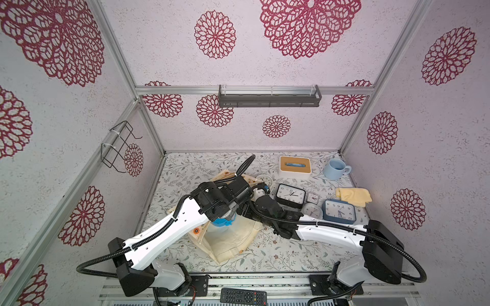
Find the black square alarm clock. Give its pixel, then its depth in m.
(291, 196), 0.997 m
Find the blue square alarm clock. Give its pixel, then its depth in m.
(343, 212), 0.931 m
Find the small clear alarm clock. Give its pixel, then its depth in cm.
(312, 198), 99.1 cm
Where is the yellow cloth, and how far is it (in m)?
(358, 196), 0.994 m
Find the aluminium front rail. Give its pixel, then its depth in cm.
(249, 289), 75.9 cm
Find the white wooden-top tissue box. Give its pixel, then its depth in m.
(290, 167), 1.102 m
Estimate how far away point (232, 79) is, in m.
0.915
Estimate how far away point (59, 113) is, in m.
0.563
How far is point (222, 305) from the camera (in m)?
0.721
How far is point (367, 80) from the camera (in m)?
0.930
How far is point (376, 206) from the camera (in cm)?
98.3
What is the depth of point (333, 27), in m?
0.761
